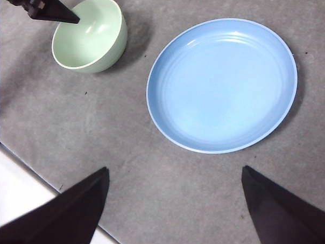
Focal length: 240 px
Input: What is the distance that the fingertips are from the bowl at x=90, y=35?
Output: 40.8 centimeters
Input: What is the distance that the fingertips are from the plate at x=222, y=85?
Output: 24.4 centimeters
